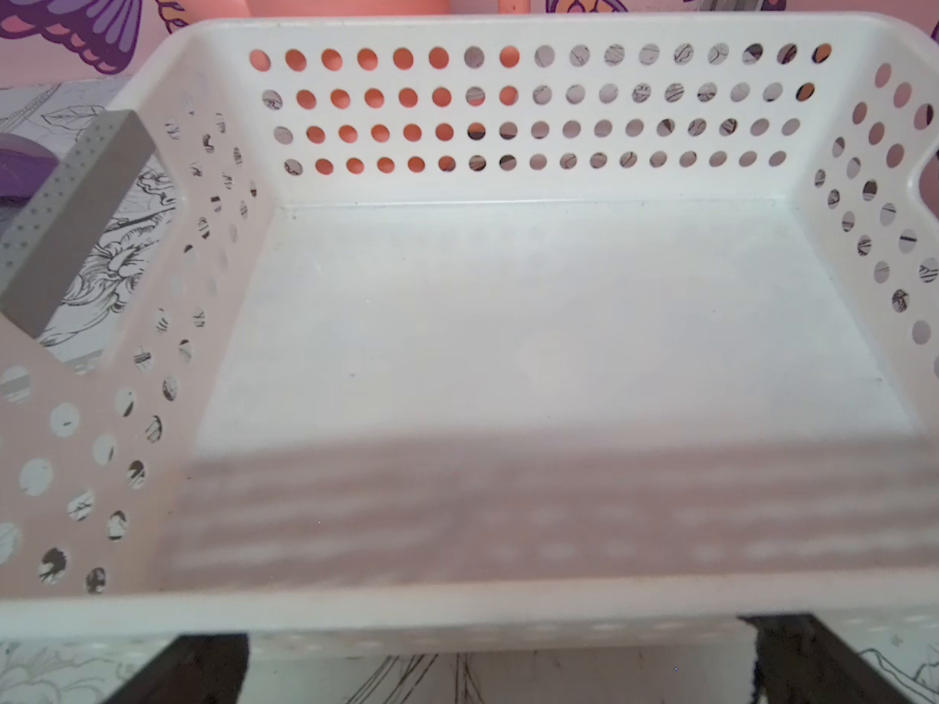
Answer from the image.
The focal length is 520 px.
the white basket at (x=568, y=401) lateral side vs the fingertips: right
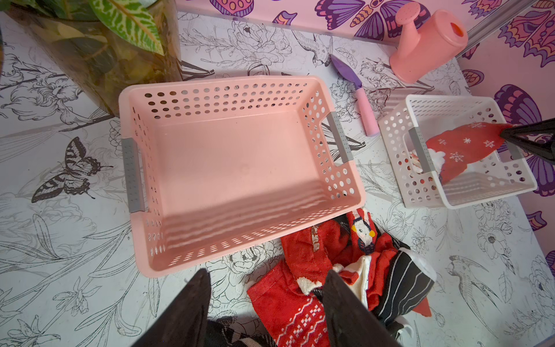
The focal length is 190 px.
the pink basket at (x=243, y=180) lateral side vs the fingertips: left
